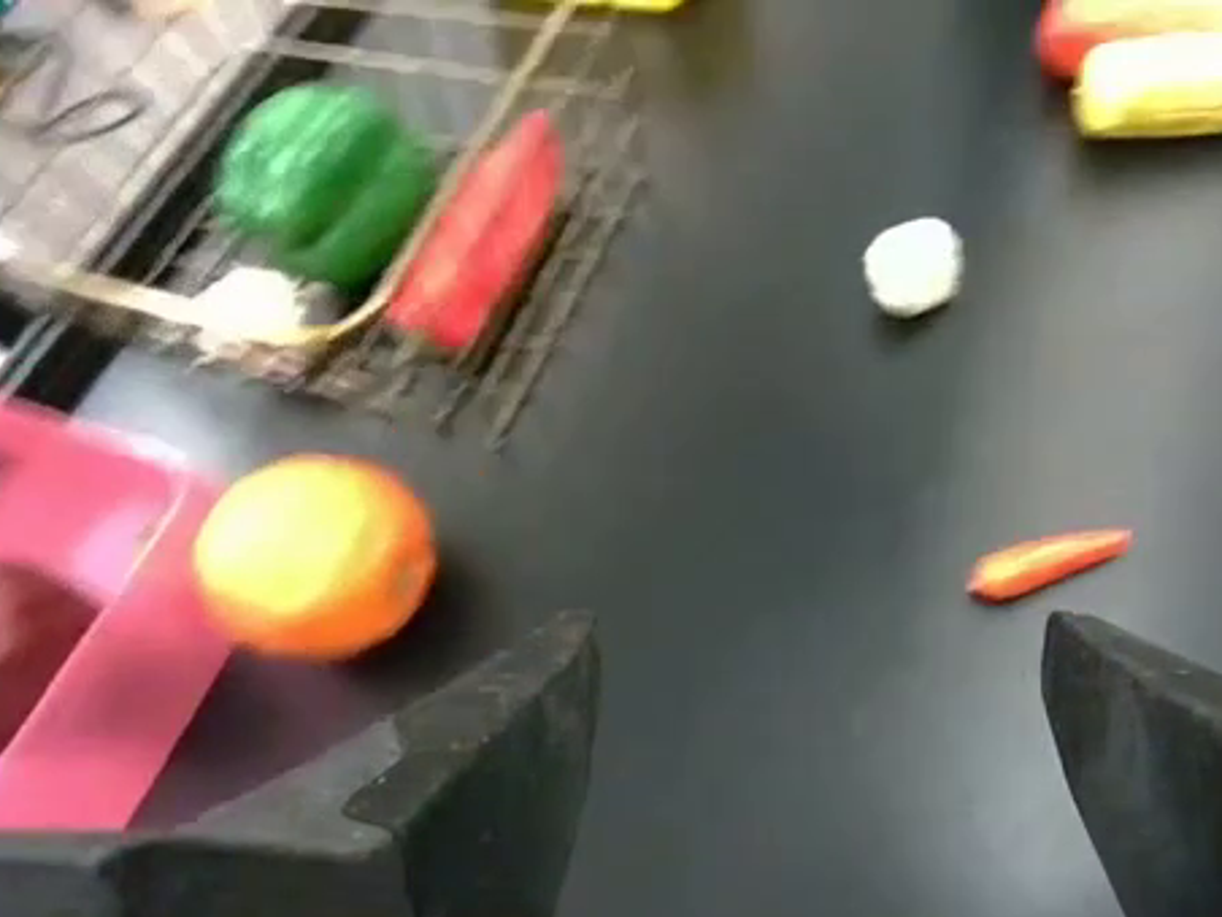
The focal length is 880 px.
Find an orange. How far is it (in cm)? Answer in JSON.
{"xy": [314, 555], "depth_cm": 28.6}
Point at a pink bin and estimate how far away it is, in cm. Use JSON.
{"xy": [14, 485], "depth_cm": 39.8}
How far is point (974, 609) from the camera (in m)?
0.308
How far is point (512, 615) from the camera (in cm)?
33.5
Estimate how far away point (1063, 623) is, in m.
0.103
